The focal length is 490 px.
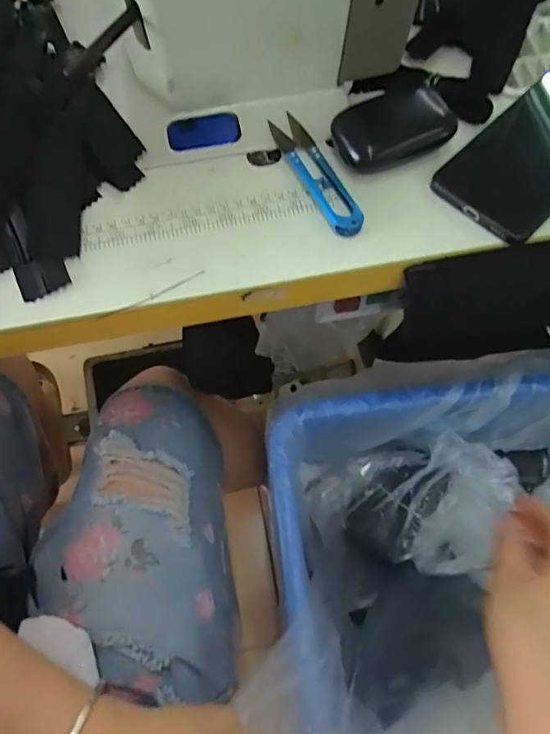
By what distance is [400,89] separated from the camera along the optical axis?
14.30 inches

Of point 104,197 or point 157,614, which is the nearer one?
point 104,197

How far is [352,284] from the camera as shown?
338 millimetres

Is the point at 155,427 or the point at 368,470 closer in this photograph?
the point at 155,427

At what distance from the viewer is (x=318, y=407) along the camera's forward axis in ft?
1.554

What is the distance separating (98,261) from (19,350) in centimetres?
8.4

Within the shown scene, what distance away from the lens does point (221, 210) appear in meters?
0.346

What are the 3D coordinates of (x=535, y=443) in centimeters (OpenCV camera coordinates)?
(33.5, 9.8, 62.4)

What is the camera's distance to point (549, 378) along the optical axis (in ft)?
1.576

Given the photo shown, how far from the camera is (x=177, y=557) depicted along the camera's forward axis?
42.6 cm

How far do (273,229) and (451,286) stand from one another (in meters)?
0.131

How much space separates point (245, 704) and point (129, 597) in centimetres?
12.4

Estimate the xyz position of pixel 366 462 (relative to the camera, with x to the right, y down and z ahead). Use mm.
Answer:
(107, 111, 568)

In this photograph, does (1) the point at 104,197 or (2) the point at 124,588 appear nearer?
(1) the point at 104,197

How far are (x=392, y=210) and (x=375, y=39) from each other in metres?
0.119

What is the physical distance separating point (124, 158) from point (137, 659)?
0.377 meters

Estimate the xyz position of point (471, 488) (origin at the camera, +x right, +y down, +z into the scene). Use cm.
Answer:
(21.5, 13.3, 53.2)

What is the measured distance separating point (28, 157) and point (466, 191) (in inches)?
12.07

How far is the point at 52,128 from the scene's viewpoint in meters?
0.345

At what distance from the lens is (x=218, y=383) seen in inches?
24.63

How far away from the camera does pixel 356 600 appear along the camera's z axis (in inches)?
19.36

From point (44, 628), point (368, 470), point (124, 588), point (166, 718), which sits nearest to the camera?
point (166, 718)

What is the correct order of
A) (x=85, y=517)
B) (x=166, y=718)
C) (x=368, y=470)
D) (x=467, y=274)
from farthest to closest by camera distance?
1. (x=368, y=470)
2. (x=85, y=517)
3. (x=467, y=274)
4. (x=166, y=718)
